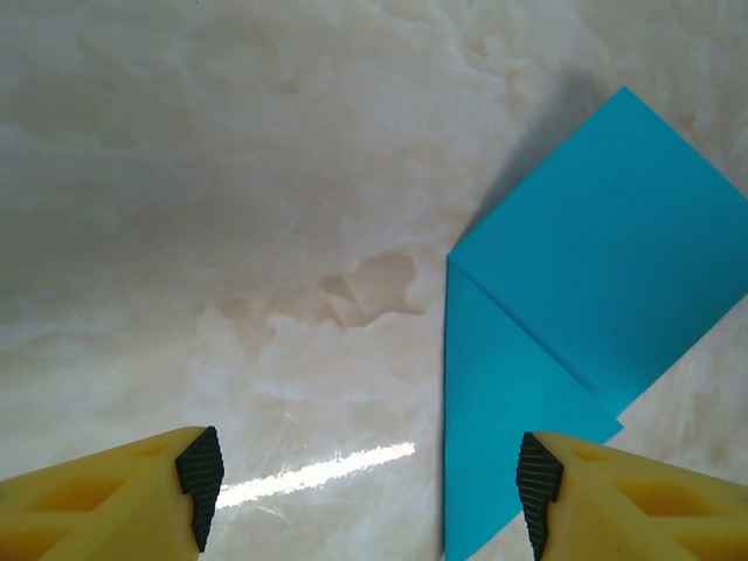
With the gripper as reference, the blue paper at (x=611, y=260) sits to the right.
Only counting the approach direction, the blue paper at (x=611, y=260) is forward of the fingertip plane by 10.3 cm.
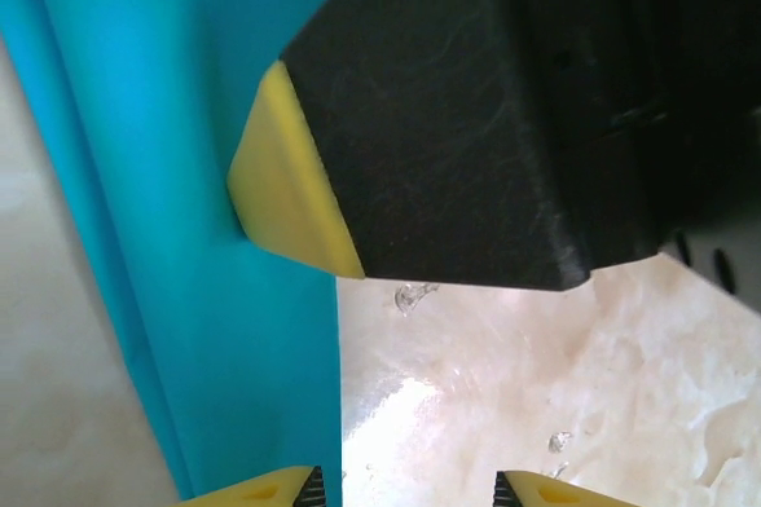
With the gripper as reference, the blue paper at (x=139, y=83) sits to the left.
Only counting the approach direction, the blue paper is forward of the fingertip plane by 4.1 cm.
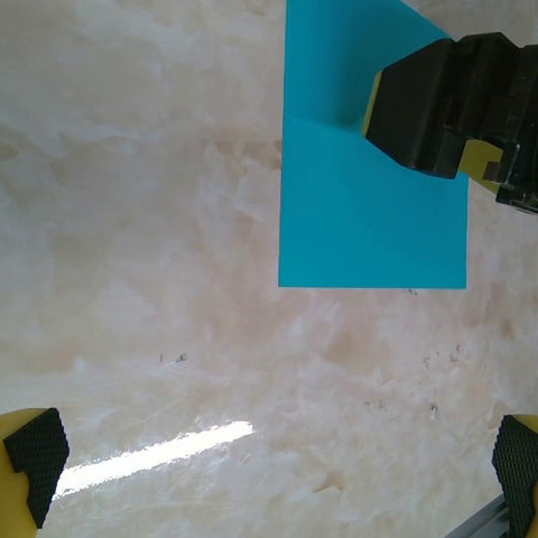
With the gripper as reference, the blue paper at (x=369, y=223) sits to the right.
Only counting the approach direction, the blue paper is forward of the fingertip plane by 19.9 cm.
